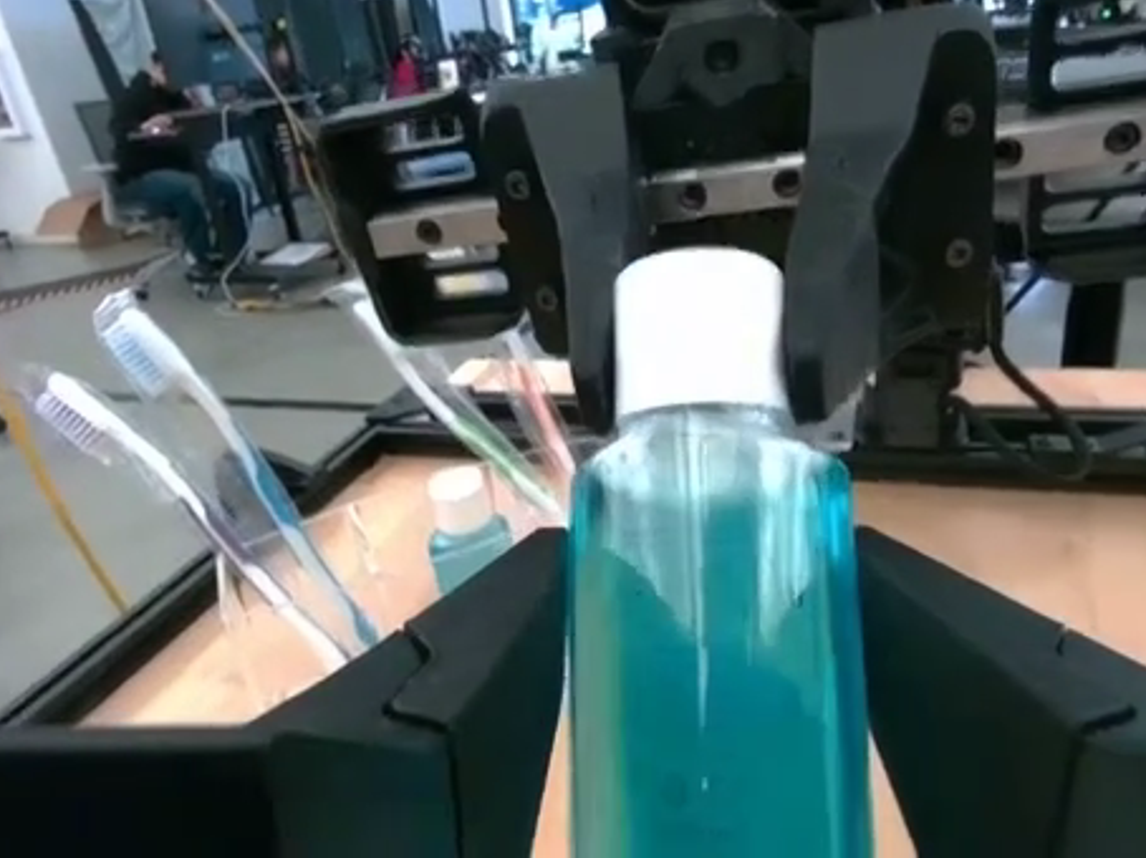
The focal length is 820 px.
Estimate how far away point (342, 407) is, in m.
2.989
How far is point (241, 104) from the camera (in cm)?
451.6
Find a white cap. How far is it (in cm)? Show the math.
Position in the image: (702, 291)
Opposite edges: (616, 334), (777, 327)
Apparent size = √((777 - 616)² + (334 - 327)²) = 161 px
Real size ≈ 2.0 cm
Distance = focal length · real size / apparent size = 820 · 2.0 / 161 = 10.2 cm
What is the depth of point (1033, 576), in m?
0.396
